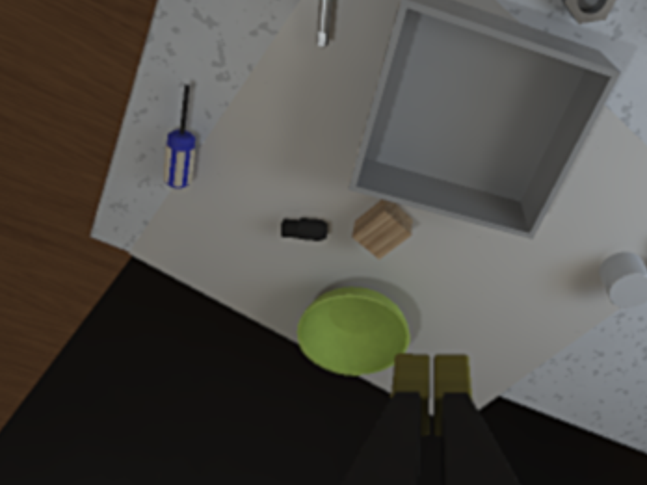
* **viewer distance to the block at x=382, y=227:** 45.0 cm
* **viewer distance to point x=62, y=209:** 165.4 cm
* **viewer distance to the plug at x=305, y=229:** 47.4 cm
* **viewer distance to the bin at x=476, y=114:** 39.9 cm
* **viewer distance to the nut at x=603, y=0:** 32.8 cm
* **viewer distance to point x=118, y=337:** 74.9 cm
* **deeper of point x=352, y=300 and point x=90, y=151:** point x=90, y=151
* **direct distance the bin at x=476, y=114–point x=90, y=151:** 133.8 cm
